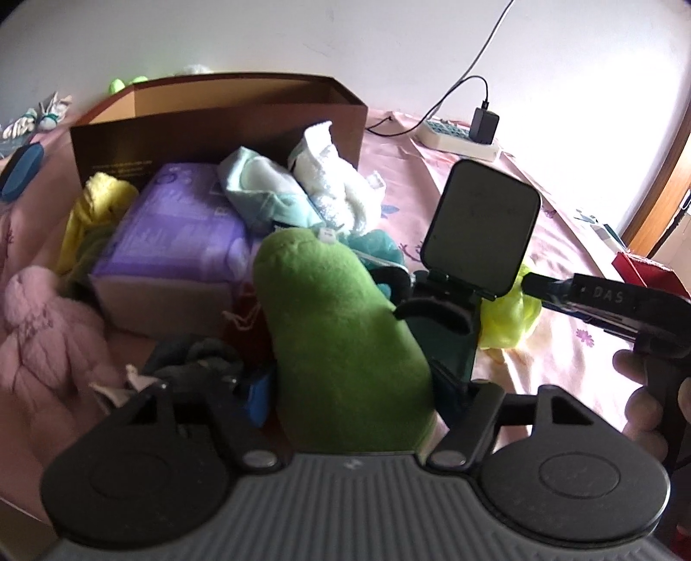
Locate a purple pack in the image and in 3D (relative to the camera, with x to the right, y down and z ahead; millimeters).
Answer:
[182,225], at (-115, -41, 188)

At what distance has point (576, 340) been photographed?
26.8 centimetres

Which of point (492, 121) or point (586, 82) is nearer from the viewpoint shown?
point (492, 121)

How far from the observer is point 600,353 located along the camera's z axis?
0.261 m

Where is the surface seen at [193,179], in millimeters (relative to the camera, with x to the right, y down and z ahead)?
(-134, -88, 231)

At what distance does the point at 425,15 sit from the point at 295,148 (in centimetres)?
58.8

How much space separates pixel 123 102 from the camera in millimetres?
301

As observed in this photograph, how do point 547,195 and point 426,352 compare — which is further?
point 547,195

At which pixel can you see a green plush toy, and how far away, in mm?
[341,341], 127 mm

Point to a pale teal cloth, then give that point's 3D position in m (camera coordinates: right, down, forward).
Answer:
[259,194], at (-0.066, -0.064, 0.209)

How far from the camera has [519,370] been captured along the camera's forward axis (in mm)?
232

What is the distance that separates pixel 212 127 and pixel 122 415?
0.257 m

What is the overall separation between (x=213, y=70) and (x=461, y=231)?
686 millimetres

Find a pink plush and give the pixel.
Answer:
(43, 337)

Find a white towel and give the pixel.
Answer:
(333,186)

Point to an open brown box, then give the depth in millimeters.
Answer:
[216,108], 229 millimeters

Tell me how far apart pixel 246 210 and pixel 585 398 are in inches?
12.54

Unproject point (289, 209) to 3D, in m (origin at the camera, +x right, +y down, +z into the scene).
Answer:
(-0.046, -0.054, 0.217)

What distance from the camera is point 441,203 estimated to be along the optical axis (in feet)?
0.688

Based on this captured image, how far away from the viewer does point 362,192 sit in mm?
289

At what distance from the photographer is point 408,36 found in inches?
22.08

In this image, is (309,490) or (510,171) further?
(510,171)

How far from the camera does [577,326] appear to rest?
28.2cm
